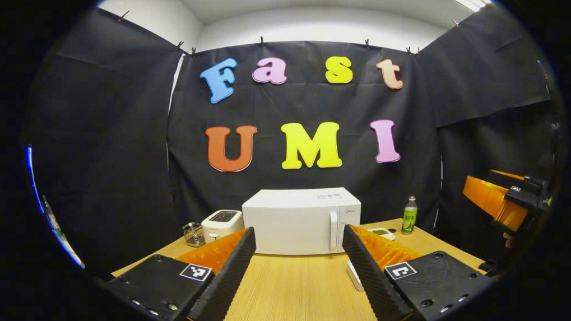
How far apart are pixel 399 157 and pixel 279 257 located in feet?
2.875

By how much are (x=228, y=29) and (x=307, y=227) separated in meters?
1.853

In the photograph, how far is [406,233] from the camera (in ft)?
1.885

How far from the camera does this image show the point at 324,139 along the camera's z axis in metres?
0.982

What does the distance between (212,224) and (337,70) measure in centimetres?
117.2

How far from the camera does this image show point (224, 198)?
976 millimetres

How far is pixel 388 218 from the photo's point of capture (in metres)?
0.893

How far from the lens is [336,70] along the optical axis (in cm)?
99.6

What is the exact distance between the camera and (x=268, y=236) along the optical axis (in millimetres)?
549

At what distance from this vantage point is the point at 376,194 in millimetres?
915

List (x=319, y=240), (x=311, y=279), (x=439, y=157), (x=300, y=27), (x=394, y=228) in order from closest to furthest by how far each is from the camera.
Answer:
(x=311, y=279) < (x=319, y=240) < (x=394, y=228) < (x=439, y=157) < (x=300, y=27)

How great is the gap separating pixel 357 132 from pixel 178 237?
4.423ft

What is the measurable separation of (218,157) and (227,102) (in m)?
0.386

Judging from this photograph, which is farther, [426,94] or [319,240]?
[426,94]

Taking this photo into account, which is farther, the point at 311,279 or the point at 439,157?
the point at 439,157

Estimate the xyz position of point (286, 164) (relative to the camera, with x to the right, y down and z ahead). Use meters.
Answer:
(0.003, 0.025, 0.986)

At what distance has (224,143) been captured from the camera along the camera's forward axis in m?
0.992

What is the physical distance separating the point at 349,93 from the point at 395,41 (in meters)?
0.822

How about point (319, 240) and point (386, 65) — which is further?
point (386, 65)

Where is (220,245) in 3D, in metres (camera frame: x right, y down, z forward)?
(-0.049, 0.071, 0.113)

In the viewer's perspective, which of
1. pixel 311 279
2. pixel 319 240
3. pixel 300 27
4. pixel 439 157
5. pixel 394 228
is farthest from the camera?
pixel 300 27

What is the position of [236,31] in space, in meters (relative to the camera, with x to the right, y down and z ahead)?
(-0.484, -1.306, 1.180)

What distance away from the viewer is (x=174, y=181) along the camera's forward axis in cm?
95.7
